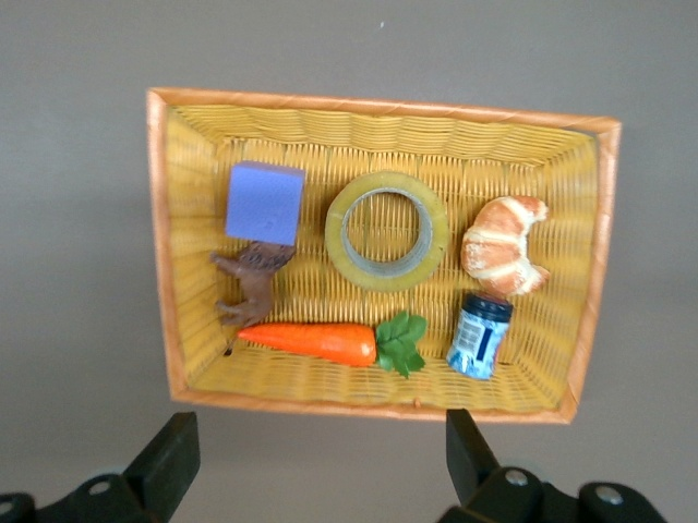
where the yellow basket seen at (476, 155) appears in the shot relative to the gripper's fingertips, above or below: Above
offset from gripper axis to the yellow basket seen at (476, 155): Right by 0.13 m / up by 0.13 m
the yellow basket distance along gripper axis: 0.25 m
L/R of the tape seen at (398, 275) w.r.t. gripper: Right
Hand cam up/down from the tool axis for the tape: Up
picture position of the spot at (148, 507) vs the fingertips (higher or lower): Lower
